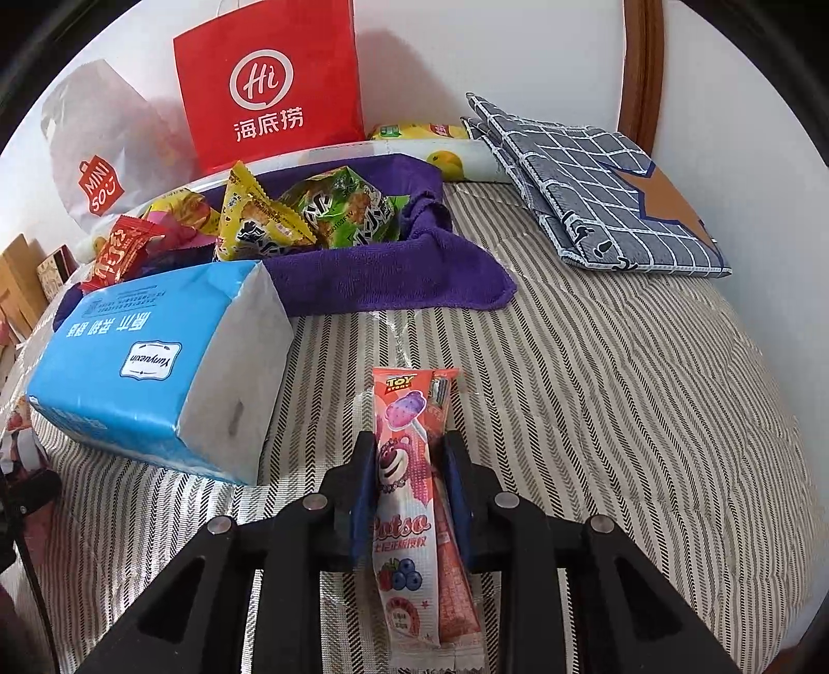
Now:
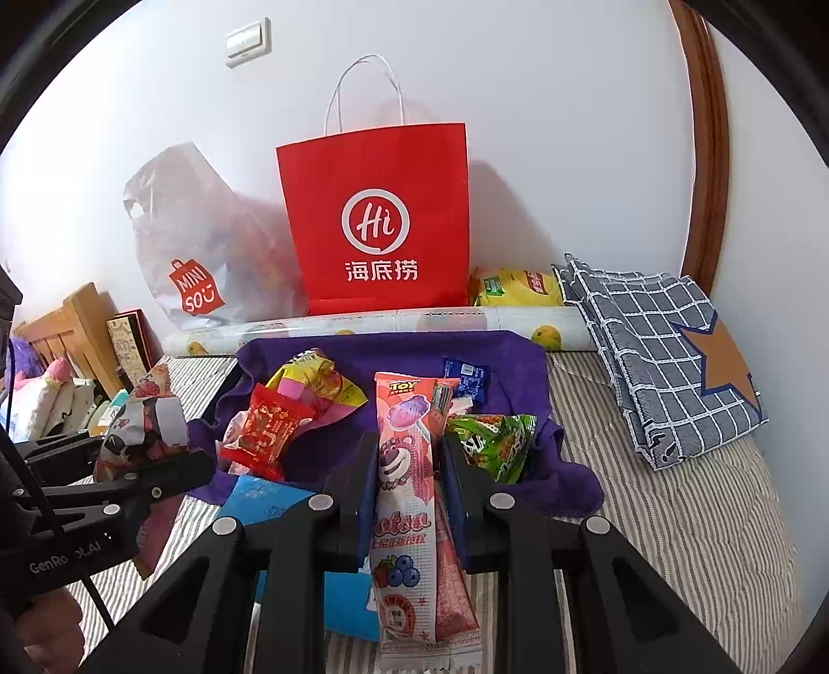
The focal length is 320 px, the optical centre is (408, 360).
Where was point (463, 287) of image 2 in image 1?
[353, 127]
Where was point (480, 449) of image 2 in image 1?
[324, 213]
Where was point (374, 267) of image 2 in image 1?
[261, 122]
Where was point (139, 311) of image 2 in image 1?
[63, 247]
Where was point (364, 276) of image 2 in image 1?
[252, 133]
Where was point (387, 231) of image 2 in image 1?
[272, 85]
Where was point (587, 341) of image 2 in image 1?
[494, 169]
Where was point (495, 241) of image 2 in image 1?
[397, 99]
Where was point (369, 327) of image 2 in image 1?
[252, 169]
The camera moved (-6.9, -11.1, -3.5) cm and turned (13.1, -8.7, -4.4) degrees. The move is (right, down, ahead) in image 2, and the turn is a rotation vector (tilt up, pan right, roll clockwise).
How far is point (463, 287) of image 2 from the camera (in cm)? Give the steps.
Same point in image 1: (353, 127)
Lens distortion: too large to triangulate
Estimated depth ≈ 40.0 cm
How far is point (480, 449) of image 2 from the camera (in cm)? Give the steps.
Same point in image 1: (324, 213)
Lens distortion: too large to triangulate
Estimated depth ≈ 22.1 cm
